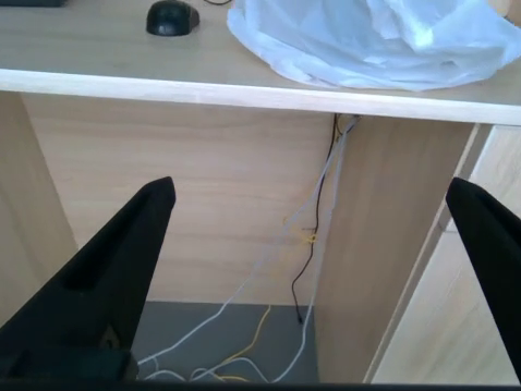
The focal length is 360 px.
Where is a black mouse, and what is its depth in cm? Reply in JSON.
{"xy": [184, 21], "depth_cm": 42.2}
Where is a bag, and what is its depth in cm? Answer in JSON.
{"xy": [416, 45], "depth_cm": 25.5}
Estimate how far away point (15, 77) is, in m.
0.284
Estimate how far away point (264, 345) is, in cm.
111.9
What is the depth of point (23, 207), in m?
0.820
